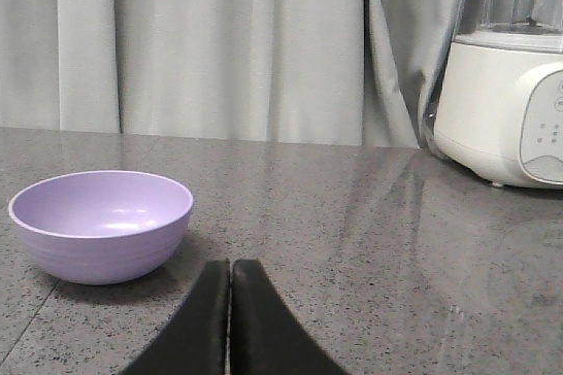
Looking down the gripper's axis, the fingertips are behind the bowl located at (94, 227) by 29 cm.
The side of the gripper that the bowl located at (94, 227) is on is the left.
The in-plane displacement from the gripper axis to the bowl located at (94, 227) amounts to 11 cm left and 13 cm down.
